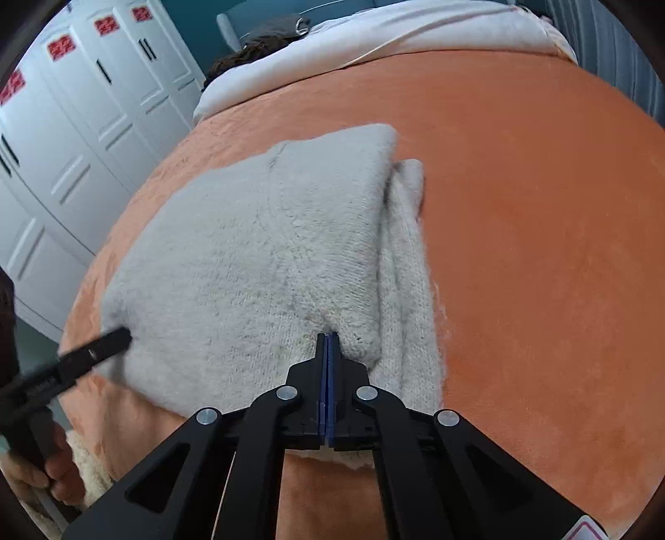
Prompt: closer one? point (505, 208) / point (365, 302)
Response: Point (365, 302) is the nearer one.

Prompt: What distance is point (155, 146) from the camera at?
Response: It's 1122 mm away.

Prompt: Please determine how far apart point (155, 146) and point (505, 208) are.
Response: They're about 1736 mm apart.

Prompt: distance from camera to point (316, 380)?
Response: Looks like 86 mm.

Prompt: Which one is closer to the lens, point (476, 316) or point (293, 185), in this image?
Response: Point (476, 316) is in front.

Prompt: Say the depth of point (196, 142).
Response: Its depth is about 611 mm.

